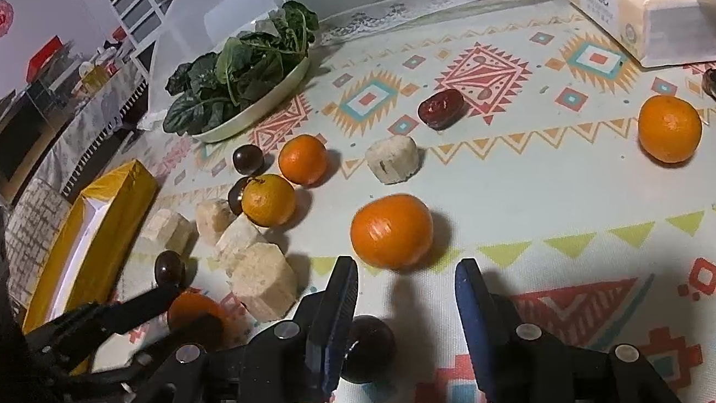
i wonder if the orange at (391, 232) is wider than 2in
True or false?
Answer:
false
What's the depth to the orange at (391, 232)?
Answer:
Somewhere near 13.2cm.
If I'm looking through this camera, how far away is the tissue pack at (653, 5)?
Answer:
I'd say 14.5cm.
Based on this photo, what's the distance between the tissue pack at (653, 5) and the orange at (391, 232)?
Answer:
roughly 20.7cm
